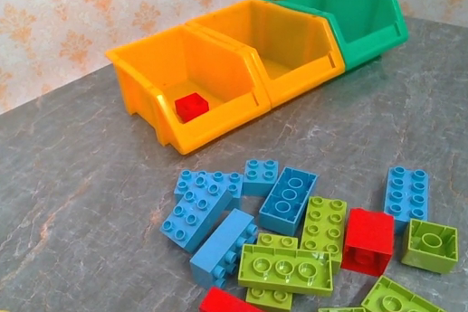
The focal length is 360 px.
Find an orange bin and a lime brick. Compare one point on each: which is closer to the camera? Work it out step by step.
Orange bin: at (177, 62), depth ≈ 49.5 cm
Lime brick: at (431, 243), depth ≈ 27.2 cm
Compare the depths: 27.2 < 49.5
Closer to the camera: lime brick
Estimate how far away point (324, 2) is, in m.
0.546
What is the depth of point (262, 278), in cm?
25.8
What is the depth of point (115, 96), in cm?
52.6
